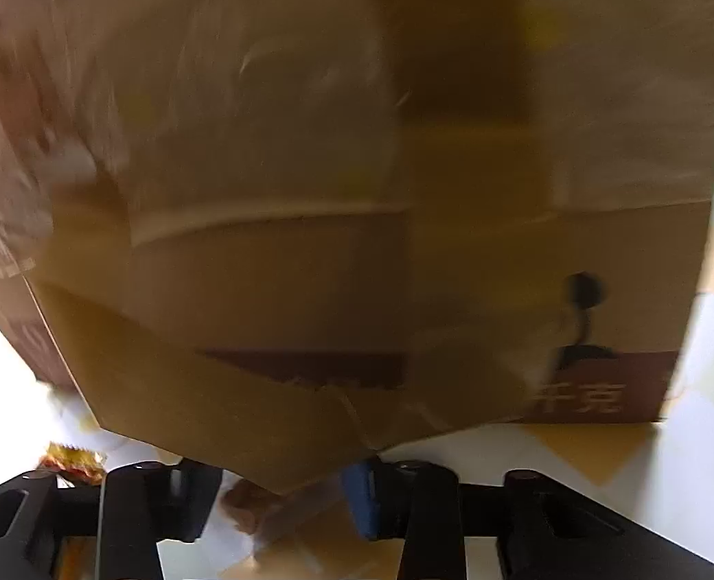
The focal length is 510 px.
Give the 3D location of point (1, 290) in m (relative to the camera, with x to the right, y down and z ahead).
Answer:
(-0.148, -0.002, 0.179)

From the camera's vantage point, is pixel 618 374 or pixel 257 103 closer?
pixel 257 103

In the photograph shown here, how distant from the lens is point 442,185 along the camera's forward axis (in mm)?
110

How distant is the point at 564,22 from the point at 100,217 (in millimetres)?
123

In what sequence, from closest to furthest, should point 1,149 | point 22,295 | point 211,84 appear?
point 211,84 → point 1,149 → point 22,295

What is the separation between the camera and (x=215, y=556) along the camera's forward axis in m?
0.156

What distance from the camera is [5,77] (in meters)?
0.104

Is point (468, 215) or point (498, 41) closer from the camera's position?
point (498, 41)

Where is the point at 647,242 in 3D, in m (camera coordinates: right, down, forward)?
(0.072, -0.012, 0.112)

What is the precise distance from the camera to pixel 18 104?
0.360 ft

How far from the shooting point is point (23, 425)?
0.224m

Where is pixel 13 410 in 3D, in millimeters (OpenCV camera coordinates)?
(-190, 66, 235)

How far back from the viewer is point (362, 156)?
108mm

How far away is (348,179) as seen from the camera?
0.112 meters

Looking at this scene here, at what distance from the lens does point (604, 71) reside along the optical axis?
0.286ft

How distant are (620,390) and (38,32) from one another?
19.5 cm

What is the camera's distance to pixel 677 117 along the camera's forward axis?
9.0 cm

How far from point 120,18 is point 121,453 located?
0.172 m

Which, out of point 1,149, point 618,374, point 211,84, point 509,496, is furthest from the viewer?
point 618,374

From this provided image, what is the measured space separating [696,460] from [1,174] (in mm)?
248

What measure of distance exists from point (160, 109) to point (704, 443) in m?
0.199

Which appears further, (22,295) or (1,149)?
(22,295)

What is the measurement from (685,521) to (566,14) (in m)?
0.149
